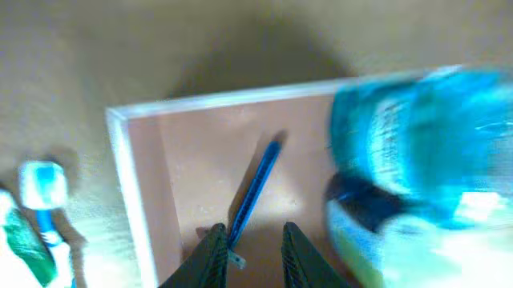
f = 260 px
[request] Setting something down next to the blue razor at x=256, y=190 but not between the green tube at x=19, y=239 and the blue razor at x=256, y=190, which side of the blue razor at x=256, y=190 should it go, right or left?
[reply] Right
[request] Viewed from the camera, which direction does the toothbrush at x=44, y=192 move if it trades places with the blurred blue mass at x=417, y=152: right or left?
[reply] Right
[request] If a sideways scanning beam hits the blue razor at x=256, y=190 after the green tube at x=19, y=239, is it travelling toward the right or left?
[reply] Right
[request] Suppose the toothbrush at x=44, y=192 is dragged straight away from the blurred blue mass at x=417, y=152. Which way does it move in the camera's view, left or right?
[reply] Left
